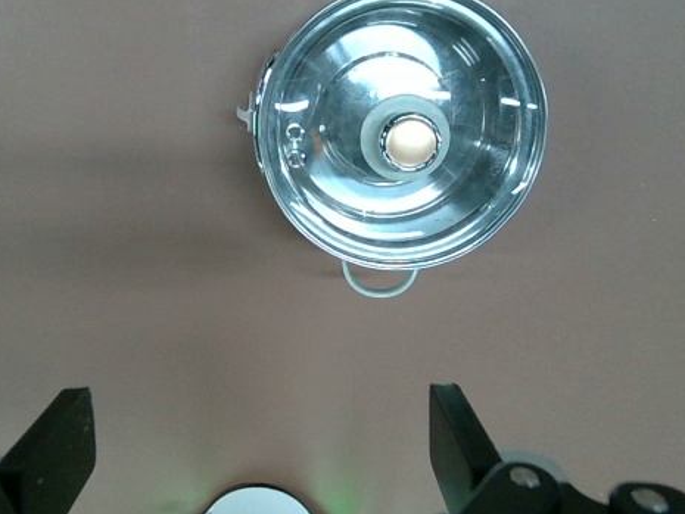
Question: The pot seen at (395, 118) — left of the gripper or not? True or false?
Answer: false

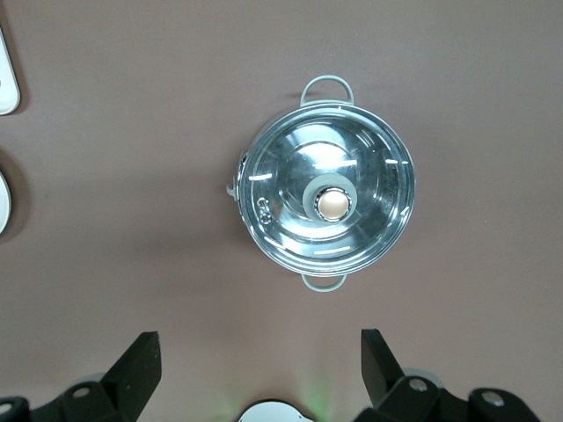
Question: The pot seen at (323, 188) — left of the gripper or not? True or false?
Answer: false

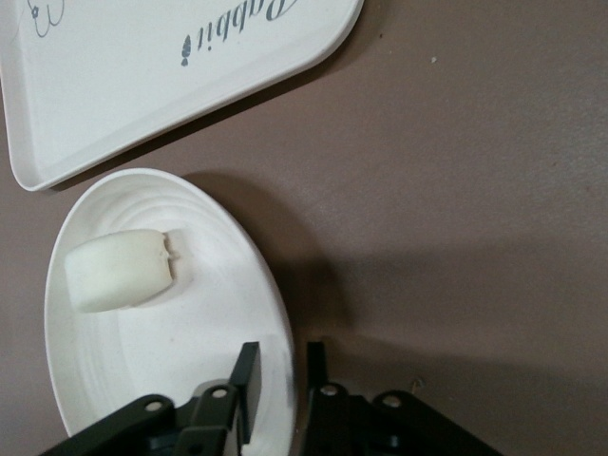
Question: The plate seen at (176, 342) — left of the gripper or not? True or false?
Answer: true

